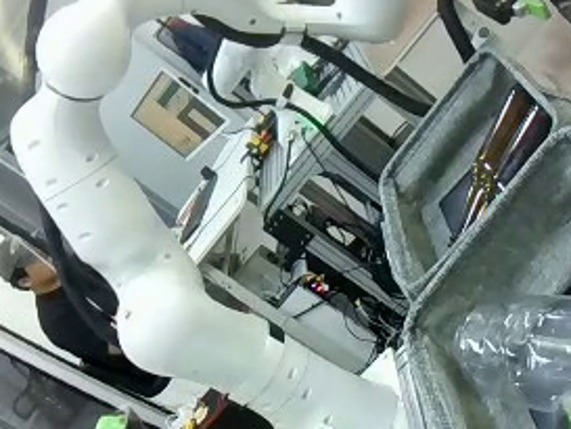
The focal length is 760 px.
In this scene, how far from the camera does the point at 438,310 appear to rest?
24.11 inches

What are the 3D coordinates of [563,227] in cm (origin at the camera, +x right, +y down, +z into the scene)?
(22.6, 1.0, 59.1)

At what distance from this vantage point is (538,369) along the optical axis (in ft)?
1.852

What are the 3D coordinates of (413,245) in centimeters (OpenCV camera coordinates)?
(13.6, 3.4, 80.6)

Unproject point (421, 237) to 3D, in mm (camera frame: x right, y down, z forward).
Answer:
(153, 26, 850)

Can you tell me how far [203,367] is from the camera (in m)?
0.921

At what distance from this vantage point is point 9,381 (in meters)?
4.186

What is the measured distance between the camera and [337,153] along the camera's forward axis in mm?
2272

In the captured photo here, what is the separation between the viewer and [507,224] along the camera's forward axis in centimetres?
59.1

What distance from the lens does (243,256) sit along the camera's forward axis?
8.518 feet

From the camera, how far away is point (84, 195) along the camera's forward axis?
2.824 ft

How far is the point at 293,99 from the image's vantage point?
2.379 meters

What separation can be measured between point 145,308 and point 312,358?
0.802 feet
